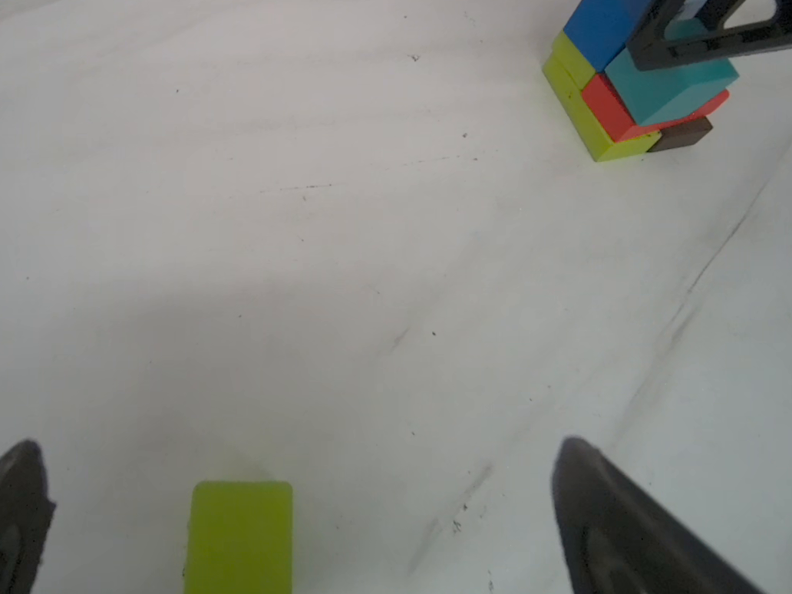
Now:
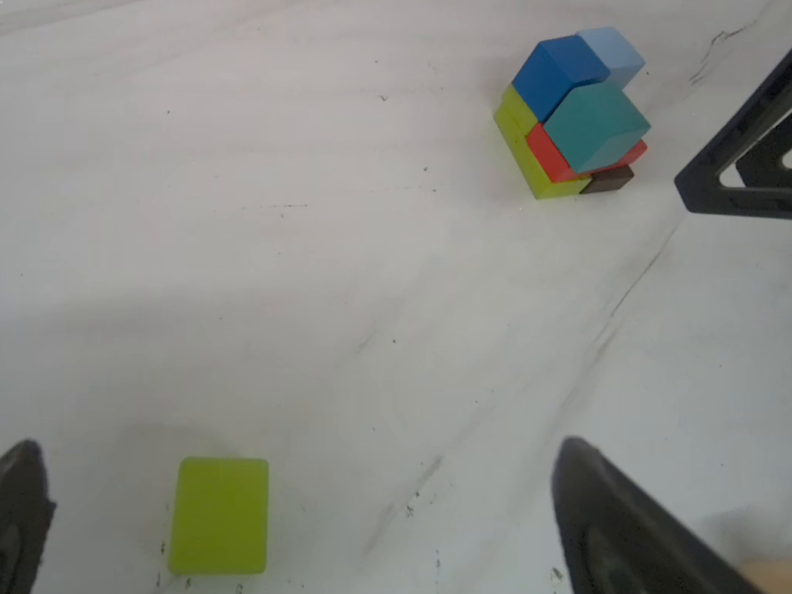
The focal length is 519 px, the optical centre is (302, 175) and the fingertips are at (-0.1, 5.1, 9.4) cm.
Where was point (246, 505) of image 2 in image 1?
[267, 534]
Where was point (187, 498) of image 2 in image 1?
[202, 527]
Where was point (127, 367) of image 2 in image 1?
[139, 374]
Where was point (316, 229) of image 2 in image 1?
[342, 210]
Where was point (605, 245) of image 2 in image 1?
[680, 210]
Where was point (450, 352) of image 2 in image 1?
[499, 343]
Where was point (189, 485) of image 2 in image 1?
[203, 512]
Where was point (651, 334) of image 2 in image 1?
[738, 312]
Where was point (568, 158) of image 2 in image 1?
[633, 112]
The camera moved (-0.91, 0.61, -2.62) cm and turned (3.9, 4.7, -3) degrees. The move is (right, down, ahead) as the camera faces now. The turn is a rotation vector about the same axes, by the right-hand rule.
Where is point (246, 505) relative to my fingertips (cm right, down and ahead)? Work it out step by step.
Match in image 1: (267, 534)
Lens distortion: small
Without the rotation = (267, 534) rotated by (-3.9, -4.7, 3) degrees = (200, 590)
Parallax in y = 590 - 505 = 85 px
Pixels from centre = 590 - 175 = 415 px
Depth = (focal length · move down - pixels from centre · move ahead) / parallax = (519 · 0.61 - 415 · (-2.62)) / 85 = (316.59 - (-1087.3)) / 85 = 1403.89 / 85 = 16.5 cm
Right of the camera ≈ -1.8 cm
Down from the camera ≈ 9.8 cm
From the fingertips = (right, down, depth) - fingertips = (-1.8, 9.8, 16.5) - (-0.1, 5.1, 9.4) = (-1.7, 4.7, 7.1) cm
Would the fingertips close on that exact spot? no
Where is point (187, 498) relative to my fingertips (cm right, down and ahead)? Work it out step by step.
Match in image 1: (202, 527)
Lens distortion: small
Without the rotation = (202, 527) rotated by (-3.9, -4.7, 3) degrees = (130, 582)
Parallax in y = 582 - 498 = 84 px
Pixels from centre = 582 - 175 = 407 px
Depth = (focal length · move down - pixels from centre · move ahead) / parallax = (519 · 0.61 - 407 · (-2.62)) / 84 = (316.59 - (-1066.34)) / 84 = 1382.93 / 84 = 16.5 cm
Right of the camera ≈ -3.6 cm
Down from the camera ≈ 9.6 cm
From the fingertips = (right, down, depth) - fingertips = (-3.6, 9.6, 16.5) - (-0.1, 5.1, 9.4) = (-3.5, 4.5, 7.1) cm
Would the fingertips close on that exact spot? no
